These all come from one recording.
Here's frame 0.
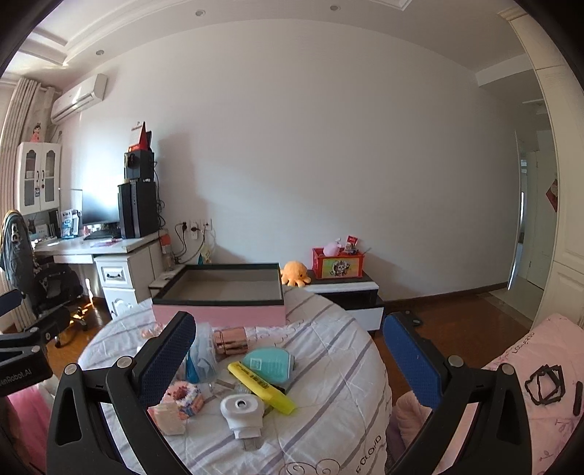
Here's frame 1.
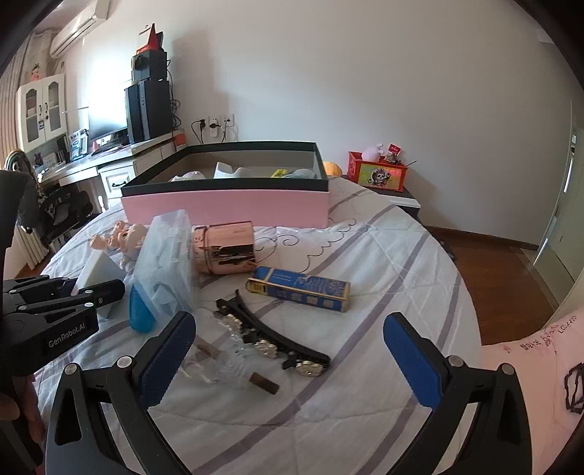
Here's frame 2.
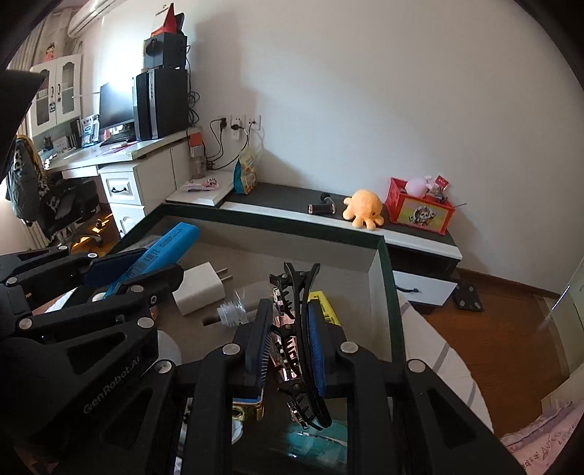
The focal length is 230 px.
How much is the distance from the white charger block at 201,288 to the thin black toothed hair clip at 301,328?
about 0.128m
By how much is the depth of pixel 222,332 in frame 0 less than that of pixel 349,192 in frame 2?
0.835m
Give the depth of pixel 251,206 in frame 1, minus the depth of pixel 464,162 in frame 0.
-1.300m
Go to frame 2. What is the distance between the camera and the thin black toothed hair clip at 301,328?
about 0.103m
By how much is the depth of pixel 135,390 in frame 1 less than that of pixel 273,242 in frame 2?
0.208m
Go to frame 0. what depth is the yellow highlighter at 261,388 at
about 0.243m
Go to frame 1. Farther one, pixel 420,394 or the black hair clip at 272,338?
the black hair clip at 272,338
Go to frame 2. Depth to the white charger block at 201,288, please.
about 0.196m
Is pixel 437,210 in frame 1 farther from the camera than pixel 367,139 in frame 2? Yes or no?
yes
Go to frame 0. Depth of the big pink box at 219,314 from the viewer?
about 0.414m
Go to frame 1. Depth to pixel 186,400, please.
about 0.104m
